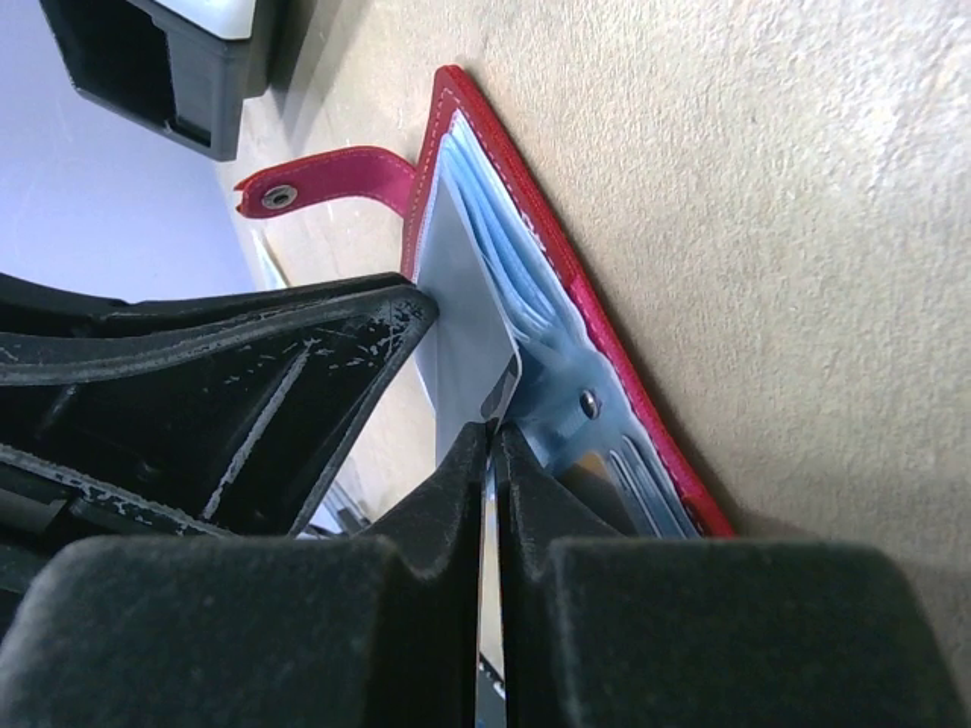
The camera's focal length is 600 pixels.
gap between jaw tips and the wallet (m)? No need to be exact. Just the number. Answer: 0.03
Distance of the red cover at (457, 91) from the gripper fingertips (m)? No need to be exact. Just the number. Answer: 0.08
